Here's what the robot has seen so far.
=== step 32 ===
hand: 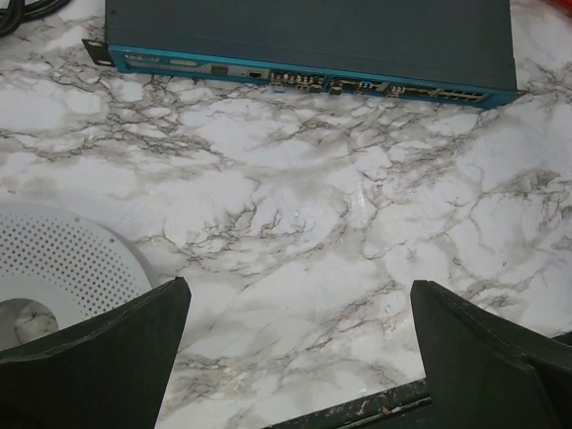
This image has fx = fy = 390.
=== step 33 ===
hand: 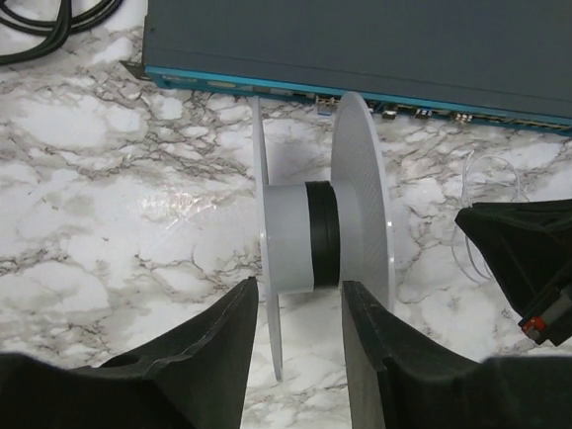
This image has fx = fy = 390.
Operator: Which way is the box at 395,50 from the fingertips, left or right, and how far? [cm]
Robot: 7.6 to the right
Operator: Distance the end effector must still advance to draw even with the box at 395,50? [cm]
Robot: 27.3
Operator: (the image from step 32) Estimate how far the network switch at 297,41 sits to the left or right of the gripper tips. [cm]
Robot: 1.5 to the left
